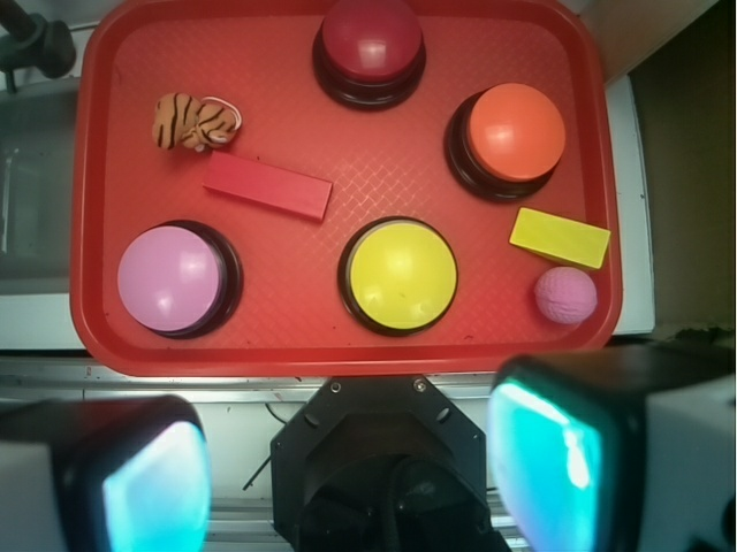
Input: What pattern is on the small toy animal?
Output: Dark stripes
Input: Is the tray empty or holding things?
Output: Holding things
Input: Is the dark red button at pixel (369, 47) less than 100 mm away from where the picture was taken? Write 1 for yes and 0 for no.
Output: 0
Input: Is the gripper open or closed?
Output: The gripper is open.
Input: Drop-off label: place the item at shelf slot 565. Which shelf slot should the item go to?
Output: Slot 565
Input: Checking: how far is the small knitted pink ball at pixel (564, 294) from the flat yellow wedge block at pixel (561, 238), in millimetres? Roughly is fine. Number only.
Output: 46
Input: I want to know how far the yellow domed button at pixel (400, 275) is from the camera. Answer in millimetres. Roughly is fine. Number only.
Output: 238
